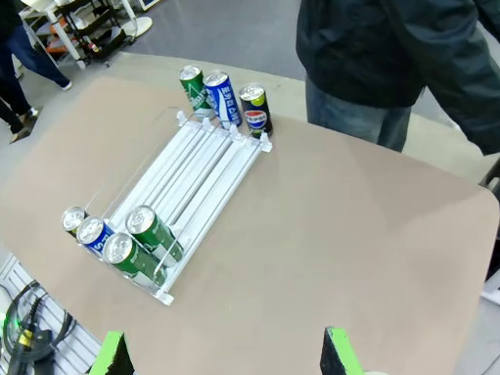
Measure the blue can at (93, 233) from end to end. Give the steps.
Physical size ≈ 4.9 cm
Endpoints: (86, 246), (102, 220)
Apparent size = √((102 - 86)² + (246 - 220)²) = 31 px
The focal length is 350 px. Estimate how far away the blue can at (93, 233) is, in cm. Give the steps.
Distance = focal length × physical size / apparent size = 350 × 4.9 / 31 = 55.3 cm
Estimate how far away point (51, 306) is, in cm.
84.1
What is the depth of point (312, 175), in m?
0.658
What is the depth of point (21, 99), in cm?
246.2
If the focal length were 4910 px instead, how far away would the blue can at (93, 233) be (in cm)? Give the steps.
Distance = focal length × physical size / apparent size = 4910 × 4.9 / 31 = 776.1 cm
